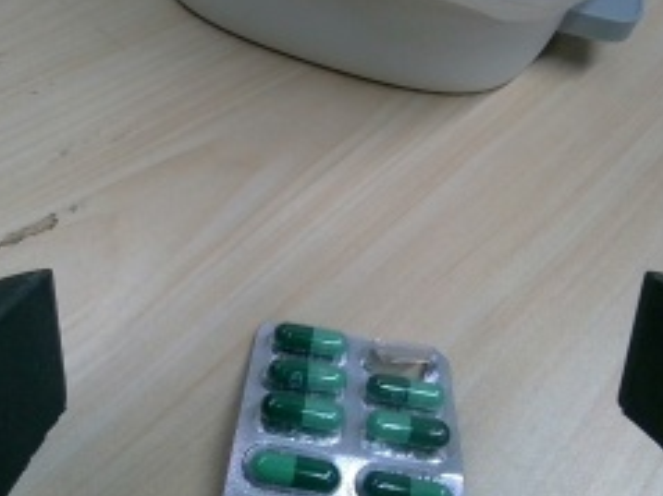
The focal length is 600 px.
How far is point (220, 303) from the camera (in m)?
0.18
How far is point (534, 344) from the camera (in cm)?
18.9
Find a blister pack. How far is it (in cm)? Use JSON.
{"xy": [342, 489], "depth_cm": 14.6}
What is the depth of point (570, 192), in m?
0.23
